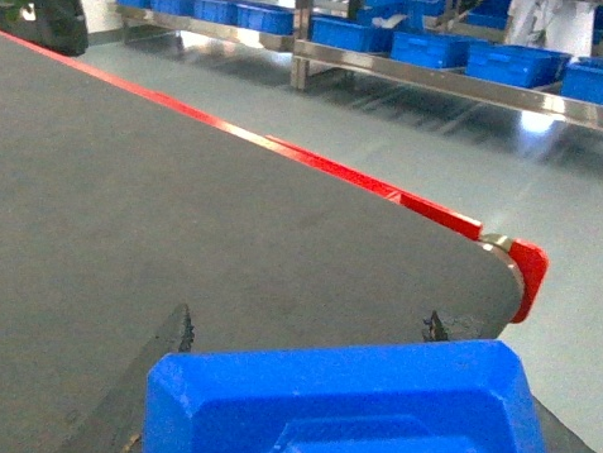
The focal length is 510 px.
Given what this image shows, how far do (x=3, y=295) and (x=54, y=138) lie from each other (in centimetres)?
35.5

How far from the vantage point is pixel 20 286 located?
423mm

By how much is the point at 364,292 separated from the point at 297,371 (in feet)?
1.29

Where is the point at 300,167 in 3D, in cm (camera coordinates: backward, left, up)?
(-65.9, 0.2, 7.6)

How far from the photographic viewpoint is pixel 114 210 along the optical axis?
54.2 cm

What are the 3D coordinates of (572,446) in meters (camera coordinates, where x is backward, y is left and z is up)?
(-0.069, -0.035, -0.029)

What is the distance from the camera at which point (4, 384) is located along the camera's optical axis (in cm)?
33.7

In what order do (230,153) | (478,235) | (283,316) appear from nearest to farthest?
(283,316) → (478,235) → (230,153)

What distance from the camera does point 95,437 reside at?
6.8 centimetres

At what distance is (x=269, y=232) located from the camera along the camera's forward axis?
524 mm

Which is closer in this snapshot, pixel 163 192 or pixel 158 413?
pixel 158 413

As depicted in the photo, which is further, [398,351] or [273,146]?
[273,146]

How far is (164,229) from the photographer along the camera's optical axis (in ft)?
1.69

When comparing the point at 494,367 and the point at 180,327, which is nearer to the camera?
the point at 494,367

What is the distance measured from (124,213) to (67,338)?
0.19 meters

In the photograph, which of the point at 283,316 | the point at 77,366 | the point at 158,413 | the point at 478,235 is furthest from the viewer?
the point at 478,235

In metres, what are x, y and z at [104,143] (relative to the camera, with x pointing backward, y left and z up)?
(-0.696, 0.275, 0.116)

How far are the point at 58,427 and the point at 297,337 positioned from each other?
176 millimetres

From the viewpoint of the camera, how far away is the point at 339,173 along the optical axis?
25.88 inches

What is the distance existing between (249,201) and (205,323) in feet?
0.66

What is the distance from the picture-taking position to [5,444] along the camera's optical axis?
30.1cm

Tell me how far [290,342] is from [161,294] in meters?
0.12

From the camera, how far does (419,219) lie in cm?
56.6
